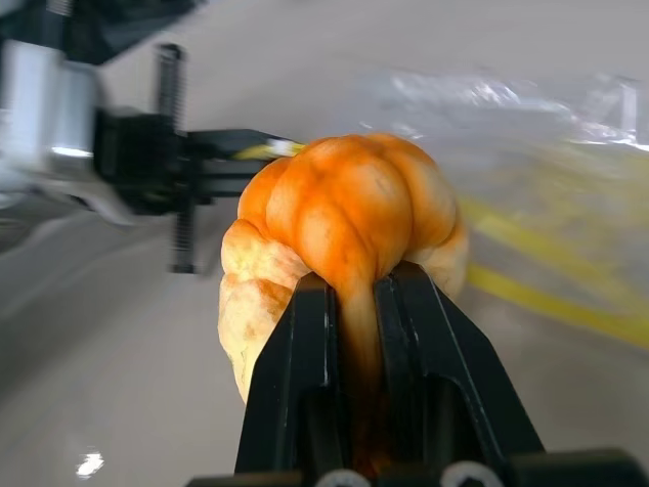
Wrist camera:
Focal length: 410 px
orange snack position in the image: (350, 217)
